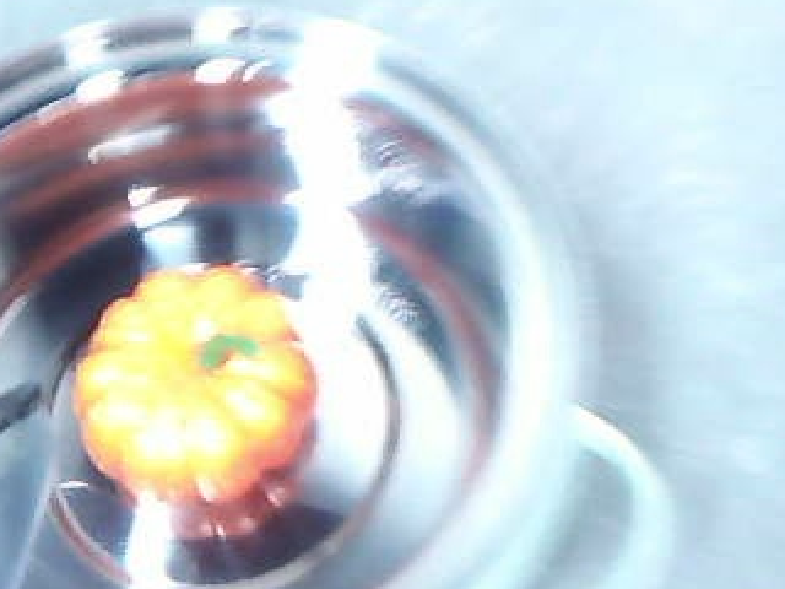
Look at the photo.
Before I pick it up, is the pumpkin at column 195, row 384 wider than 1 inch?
Yes.
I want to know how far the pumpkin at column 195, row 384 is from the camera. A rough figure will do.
35 centimetres.
